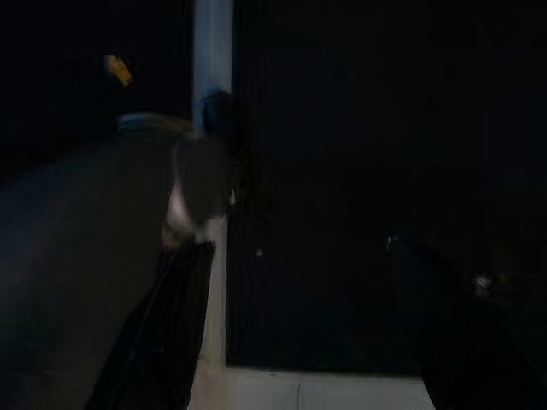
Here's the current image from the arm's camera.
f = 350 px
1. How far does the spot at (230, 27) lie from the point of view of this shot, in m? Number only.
0.55
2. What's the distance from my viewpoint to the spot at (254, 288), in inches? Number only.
26
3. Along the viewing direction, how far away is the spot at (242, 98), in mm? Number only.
575
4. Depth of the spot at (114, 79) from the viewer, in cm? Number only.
58
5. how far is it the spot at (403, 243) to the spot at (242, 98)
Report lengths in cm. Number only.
52
